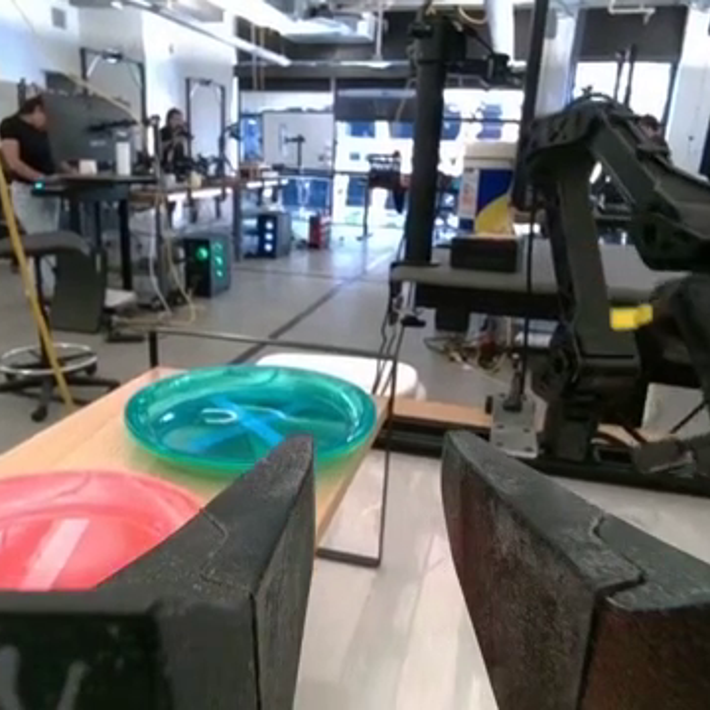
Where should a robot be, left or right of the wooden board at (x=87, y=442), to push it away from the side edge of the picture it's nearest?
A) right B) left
B

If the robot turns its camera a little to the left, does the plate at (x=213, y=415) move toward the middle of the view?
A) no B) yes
B

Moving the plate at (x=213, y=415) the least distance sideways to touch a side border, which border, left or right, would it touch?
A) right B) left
B

